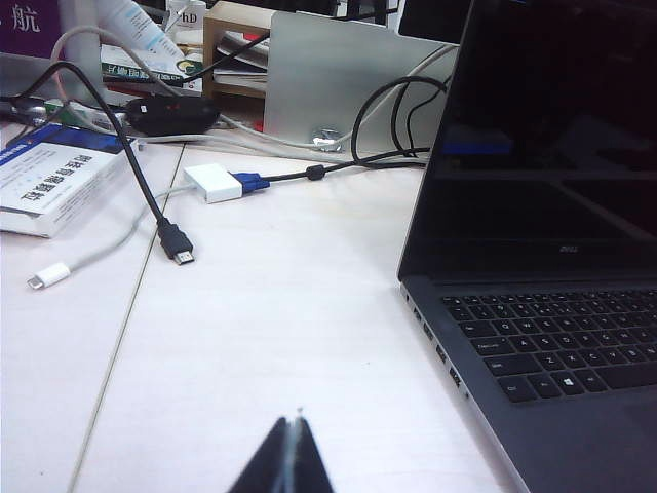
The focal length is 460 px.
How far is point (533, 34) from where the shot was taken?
0.291 metres

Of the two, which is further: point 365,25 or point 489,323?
point 365,25

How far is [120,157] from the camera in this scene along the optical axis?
48.2 cm

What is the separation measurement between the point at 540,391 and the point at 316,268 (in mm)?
193

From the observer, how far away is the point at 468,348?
32.0 cm

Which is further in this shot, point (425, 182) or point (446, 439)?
point (425, 182)

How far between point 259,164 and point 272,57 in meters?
0.139

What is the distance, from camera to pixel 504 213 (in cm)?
37.3

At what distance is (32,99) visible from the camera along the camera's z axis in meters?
0.552

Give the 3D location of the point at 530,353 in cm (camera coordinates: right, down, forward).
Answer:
(13.5, 7.4, 32.6)

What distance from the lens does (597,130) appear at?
34.6 cm

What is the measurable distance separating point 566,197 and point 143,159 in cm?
43.5

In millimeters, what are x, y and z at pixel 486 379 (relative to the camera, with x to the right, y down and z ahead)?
(95, 84, 299)

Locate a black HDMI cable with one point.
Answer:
(177,243)

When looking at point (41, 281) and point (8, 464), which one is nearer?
point (8, 464)

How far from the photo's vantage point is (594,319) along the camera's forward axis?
375 mm

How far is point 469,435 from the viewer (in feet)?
0.906

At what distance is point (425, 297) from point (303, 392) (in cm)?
12.9
